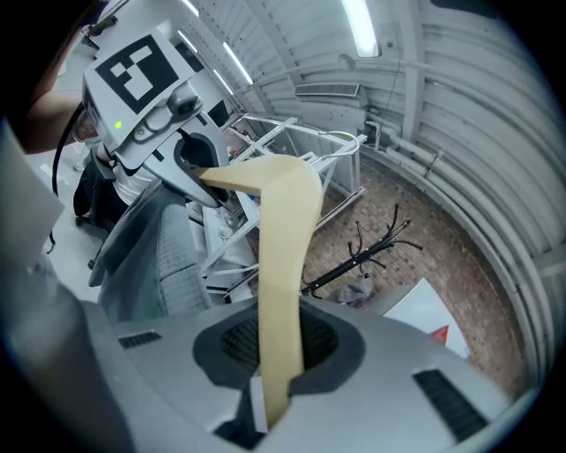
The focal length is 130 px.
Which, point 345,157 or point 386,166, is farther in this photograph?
point 386,166

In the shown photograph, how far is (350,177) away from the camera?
41.88 inches

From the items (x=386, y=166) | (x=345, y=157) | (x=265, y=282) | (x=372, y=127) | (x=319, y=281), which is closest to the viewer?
(x=265, y=282)

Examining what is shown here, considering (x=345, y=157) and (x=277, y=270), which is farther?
(x=345, y=157)

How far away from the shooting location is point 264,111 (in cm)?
316.3

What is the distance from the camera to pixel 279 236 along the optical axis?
94 millimetres

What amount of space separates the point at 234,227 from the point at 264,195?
57.27 inches

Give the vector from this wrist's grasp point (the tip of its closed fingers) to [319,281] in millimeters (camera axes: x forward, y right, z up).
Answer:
(606, 207, -255)

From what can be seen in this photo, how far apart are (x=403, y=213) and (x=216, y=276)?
2.02m

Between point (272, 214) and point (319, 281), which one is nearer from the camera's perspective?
point (272, 214)

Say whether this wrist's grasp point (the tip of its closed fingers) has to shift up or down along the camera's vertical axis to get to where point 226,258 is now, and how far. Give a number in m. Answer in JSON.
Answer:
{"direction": "down", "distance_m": 0.201}

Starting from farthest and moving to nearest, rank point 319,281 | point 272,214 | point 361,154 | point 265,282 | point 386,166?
1. point 361,154
2. point 386,166
3. point 319,281
4. point 272,214
5. point 265,282

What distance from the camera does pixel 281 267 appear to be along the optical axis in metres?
0.08

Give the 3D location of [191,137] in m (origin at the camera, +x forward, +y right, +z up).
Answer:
(0.108, -0.098, 0.095)

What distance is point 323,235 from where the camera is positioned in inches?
52.02

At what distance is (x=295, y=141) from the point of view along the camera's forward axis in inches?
55.46

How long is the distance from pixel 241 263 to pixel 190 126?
1198 mm

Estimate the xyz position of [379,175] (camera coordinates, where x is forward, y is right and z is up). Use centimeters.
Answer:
(128.4, 109.1, 59.3)

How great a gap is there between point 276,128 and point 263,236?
66.74 inches

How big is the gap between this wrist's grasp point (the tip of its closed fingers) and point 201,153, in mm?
177

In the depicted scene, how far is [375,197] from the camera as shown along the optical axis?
1.22 metres

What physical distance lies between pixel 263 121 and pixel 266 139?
0.75 m

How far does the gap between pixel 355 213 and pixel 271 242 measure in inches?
54.48

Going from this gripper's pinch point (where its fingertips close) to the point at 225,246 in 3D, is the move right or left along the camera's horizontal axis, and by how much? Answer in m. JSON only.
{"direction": "left", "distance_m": 0.398}

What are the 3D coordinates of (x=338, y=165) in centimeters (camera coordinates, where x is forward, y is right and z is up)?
(109.5, 48.6, 56.3)

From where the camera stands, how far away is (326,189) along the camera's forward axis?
4.928ft

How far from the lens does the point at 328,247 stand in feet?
4.11
